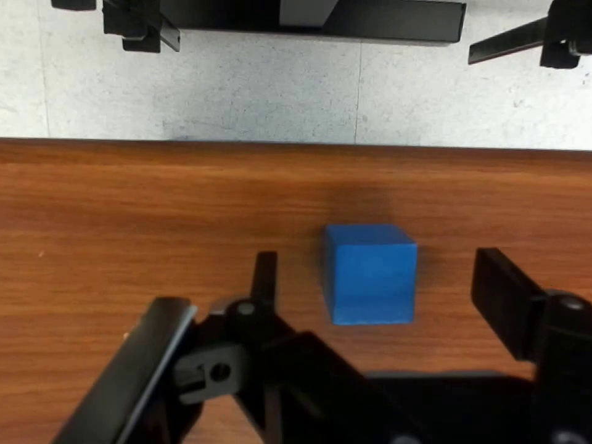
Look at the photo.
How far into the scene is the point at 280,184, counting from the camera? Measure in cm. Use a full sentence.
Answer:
Looking through the camera, the point at 280,184 is about 17.2 centimetres away.
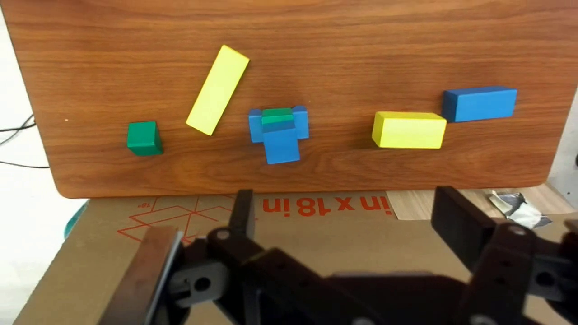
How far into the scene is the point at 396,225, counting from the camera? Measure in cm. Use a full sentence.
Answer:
Looking through the camera, the point at 396,225 is about 37.1 centimetres away.
